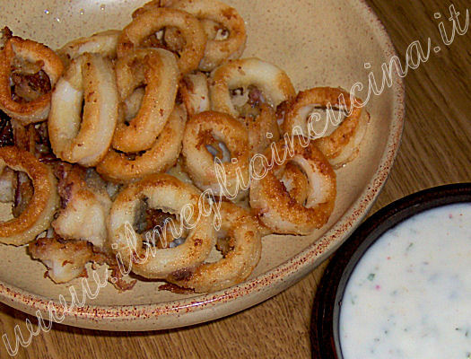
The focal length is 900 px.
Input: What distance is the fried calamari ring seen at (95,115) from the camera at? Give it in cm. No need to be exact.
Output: 39 centimeters
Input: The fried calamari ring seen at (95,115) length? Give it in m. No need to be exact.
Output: 0.05 meters
